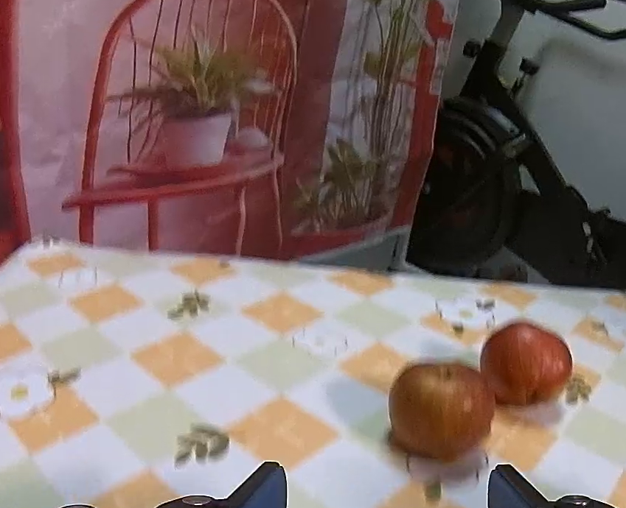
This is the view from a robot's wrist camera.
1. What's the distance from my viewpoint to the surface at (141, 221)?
911mm
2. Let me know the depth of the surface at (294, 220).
1186mm
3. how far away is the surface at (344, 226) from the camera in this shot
1314mm
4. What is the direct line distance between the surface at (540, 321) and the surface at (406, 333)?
152mm
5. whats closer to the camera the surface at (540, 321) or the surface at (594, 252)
The surface at (540, 321)
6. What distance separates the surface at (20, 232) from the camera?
736mm
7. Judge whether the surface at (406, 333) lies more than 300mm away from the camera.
Yep
